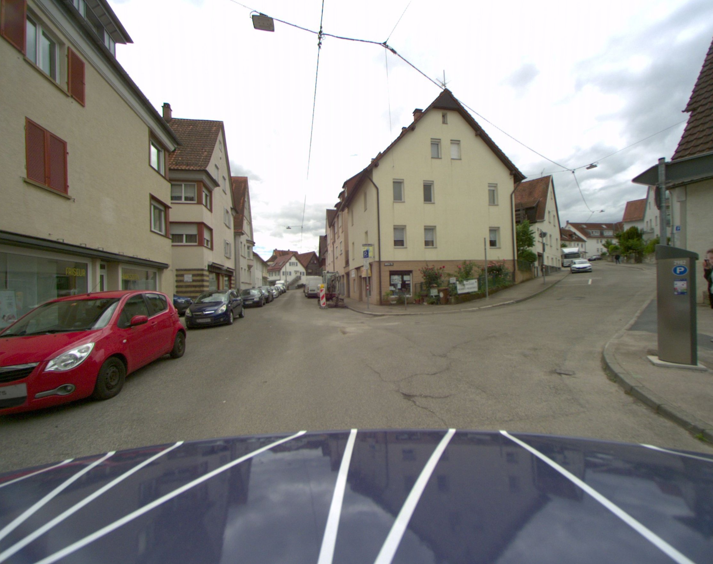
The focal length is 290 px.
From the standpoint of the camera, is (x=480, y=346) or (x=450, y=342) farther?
(x=450, y=342)

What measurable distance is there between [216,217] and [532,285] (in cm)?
2468

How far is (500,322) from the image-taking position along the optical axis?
32.3 ft

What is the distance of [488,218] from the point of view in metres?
20.1

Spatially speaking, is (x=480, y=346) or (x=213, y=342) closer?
(x=480, y=346)

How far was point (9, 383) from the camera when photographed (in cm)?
331

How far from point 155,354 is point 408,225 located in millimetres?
16122

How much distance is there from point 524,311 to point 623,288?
9.35 meters

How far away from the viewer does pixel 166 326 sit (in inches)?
237

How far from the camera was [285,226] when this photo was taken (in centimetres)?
2853

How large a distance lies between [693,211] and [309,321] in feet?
44.8

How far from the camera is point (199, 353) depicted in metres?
7.43

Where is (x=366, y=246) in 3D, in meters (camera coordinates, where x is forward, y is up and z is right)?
(21.10, 2.59, 0.78)

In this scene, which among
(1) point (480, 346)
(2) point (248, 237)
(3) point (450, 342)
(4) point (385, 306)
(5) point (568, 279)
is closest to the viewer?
(1) point (480, 346)

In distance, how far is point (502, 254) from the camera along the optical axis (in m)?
20.3

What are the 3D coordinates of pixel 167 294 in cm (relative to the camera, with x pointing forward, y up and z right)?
(1416, -61, -924)

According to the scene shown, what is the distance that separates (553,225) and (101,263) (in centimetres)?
4259

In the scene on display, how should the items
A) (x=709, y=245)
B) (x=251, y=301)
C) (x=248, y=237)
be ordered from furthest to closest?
1. (x=248, y=237)
2. (x=251, y=301)
3. (x=709, y=245)

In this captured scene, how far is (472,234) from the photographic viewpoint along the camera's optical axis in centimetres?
1989

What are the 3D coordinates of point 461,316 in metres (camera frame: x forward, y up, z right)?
(12.28, -1.46, 4.44)

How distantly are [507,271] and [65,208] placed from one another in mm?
21380

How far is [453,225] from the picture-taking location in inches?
772

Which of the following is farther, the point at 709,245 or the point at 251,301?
the point at 251,301
